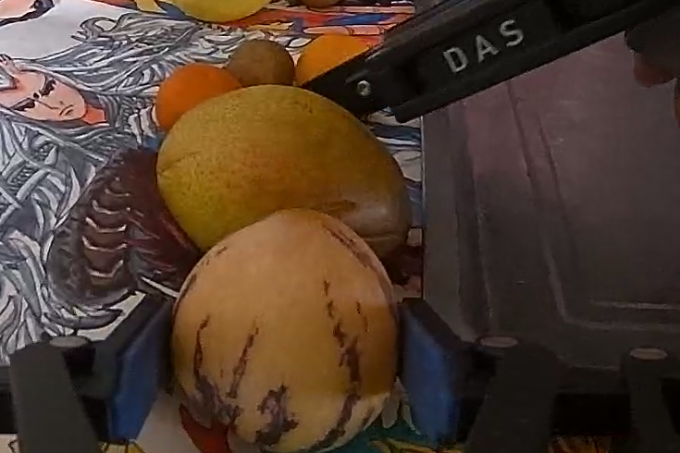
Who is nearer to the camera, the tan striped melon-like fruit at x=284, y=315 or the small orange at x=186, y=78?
the tan striped melon-like fruit
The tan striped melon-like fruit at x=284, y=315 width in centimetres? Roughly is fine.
4 cm
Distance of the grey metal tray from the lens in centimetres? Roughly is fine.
22 cm
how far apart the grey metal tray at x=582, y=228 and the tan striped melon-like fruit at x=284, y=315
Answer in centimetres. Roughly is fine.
14 cm
